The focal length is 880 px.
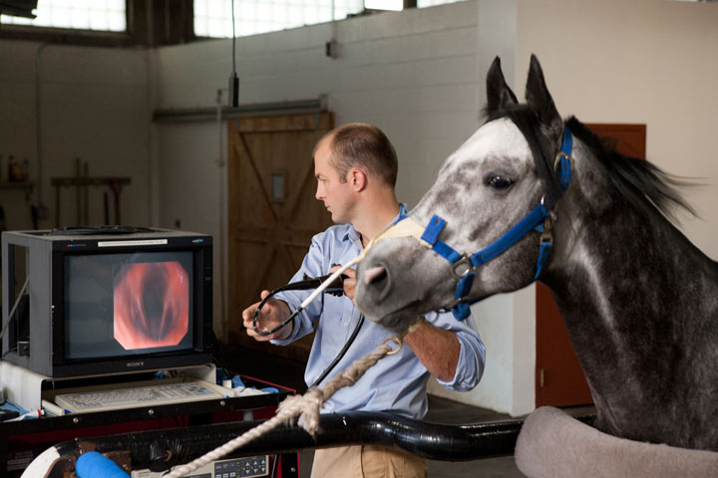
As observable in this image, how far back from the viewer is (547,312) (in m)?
5.84

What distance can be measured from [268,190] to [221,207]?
2.64 ft

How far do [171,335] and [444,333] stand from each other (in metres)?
1.11

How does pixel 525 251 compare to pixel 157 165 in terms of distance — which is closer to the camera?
pixel 525 251

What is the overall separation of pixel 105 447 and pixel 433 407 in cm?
490

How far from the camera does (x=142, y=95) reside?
9656mm

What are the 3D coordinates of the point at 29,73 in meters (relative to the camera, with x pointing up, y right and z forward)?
(1.66, -3.30, 8.87)

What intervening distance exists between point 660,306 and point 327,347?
2.83 ft

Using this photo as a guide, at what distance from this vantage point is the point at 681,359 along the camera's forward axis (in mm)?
1367

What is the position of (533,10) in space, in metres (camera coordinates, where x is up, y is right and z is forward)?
(1.46, 1.11, 5.66)

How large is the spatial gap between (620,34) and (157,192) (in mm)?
5594

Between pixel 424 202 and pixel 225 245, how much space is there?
294 inches

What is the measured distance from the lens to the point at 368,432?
143 cm

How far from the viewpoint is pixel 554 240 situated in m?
1.35

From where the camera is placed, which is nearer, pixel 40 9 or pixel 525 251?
pixel 525 251

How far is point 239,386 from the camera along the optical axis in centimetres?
256

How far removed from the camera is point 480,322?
602 cm

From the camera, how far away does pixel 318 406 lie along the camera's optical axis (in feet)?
4.01

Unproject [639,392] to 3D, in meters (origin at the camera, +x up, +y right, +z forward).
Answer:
(-0.24, 0.43, 1.36)

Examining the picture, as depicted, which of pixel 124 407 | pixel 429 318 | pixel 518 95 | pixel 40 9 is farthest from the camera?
pixel 40 9

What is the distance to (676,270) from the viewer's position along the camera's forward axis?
1.39 metres

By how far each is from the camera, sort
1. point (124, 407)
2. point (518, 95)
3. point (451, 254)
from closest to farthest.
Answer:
point (451, 254) < point (124, 407) < point (518, 95)

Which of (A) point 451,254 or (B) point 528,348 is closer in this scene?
(A) point 451,254
